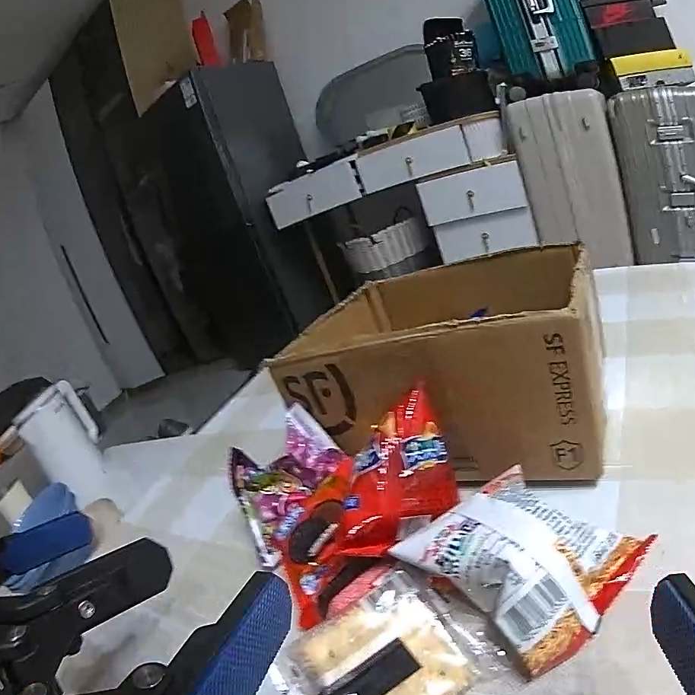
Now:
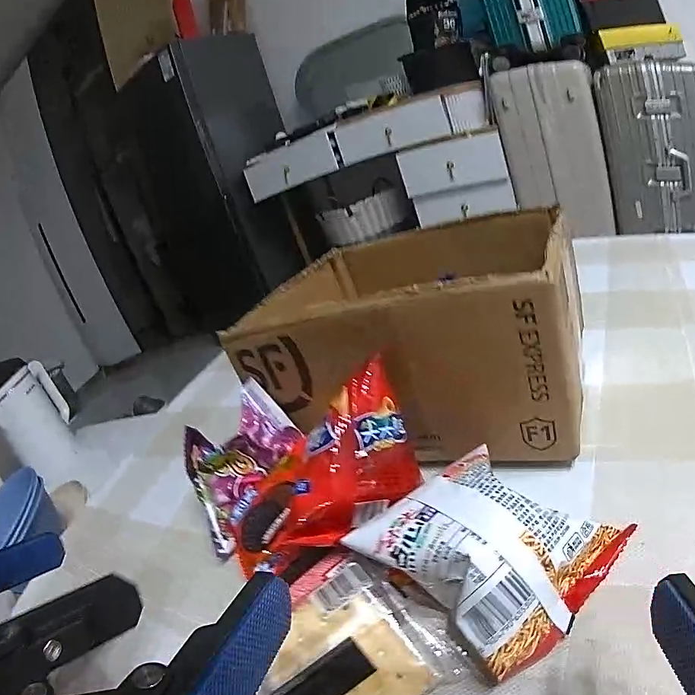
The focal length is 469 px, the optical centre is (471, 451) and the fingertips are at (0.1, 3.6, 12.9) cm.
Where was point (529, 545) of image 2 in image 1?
[561, 552]
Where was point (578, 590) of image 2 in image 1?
[604, 594]
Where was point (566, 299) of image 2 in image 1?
[590, 330]
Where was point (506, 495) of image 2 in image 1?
[540, 508]
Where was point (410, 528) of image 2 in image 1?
[454, 538]
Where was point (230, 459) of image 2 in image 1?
[275, 478]
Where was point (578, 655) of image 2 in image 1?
[604, 653]
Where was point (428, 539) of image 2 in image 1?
[471, 547]
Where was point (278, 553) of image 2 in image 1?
[324, 565]
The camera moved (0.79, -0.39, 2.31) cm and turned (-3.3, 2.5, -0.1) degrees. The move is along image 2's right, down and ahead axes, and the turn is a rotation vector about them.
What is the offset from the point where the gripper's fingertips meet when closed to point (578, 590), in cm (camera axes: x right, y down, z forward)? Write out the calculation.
Same point in image 1: (604, 594)
Lens distortion: too large to triangulate
Depth by eye ≈ 19.5 cm
Right of the camera ≈ 4.7 cm
Down from the camera ≈ 6.1 cm
Offset = (right, down, depth) - fingertips = (4.7, 6.1, 19.5) - (0.1, 3.6, 12.9) = (4.6, 2.5, 6.6) cm
Between the fingers? no
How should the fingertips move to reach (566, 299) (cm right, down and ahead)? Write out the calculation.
Same point in image 1: (590, 330)
Lens distortion: small
With the camera's turn undone = (590, 330) rotated by (3.3, -2.5, 0.1) degrees = (570, 302)
Disparity in x = 570 - 566 = 4 px, too small to triangulate
Depth by eye ≈ 24.5 cm
Right of the camera ≈ 5.2 cm
Down from the camera ≈ -8.4 cm
Offset = (right, down, depth) - fingertips = (5.2, -8.4, 24.5) - (0.1, 3.6, 12.9) = (5.1, -12.0, 11.6) cm
Between the fingers? no
